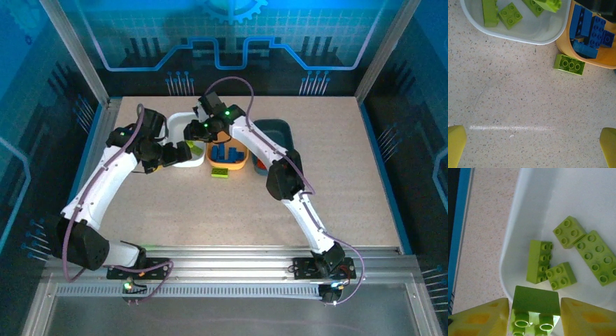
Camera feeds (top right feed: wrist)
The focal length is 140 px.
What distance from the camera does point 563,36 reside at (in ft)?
0.797

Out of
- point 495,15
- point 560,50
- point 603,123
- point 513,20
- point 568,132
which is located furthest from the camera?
point 603,123

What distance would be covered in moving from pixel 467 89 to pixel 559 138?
0.800 ft

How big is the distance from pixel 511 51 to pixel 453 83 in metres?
0.124

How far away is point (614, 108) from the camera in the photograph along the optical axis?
0.385 metres

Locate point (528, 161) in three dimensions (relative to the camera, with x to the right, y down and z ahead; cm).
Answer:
(-0.9, 18.3, 32.1)

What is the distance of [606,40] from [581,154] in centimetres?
30.3

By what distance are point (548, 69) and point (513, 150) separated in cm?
19.8

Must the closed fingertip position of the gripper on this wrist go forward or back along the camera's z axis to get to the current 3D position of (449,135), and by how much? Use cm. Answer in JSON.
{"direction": "back", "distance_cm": 1.7}

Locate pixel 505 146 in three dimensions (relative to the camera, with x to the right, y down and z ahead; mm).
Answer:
(-59, 138, 297)

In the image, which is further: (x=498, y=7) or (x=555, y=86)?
(x=555, y=86)

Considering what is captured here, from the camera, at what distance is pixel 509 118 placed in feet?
0.950

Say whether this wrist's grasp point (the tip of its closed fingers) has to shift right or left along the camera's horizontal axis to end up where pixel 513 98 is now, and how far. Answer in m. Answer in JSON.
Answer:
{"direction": "left", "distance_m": 0.038}

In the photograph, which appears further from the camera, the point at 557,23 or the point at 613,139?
the point at 557,23

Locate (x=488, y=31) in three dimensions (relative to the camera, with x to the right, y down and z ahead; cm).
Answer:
(-6.1, -7.4, 19.0)

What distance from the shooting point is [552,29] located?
257 millimetres

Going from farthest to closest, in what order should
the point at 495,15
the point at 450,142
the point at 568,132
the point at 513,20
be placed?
the point at 568,132 > the point at 513,20 > the point at 495,15 > the point at 450,142

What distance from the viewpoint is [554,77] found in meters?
0.308

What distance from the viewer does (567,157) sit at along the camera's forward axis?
0.358 meters

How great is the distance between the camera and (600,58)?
0.328m

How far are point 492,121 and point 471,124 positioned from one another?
4.0 cm

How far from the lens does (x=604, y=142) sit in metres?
0.089

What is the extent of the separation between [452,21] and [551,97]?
0.241 m

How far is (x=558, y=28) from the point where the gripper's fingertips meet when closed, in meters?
0.198

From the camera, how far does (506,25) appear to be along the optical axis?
0.242 meters

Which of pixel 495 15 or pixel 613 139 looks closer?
pixel 613 139

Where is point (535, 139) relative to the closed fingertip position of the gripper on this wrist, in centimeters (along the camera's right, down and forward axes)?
(0.7, 9.6, 22.5)
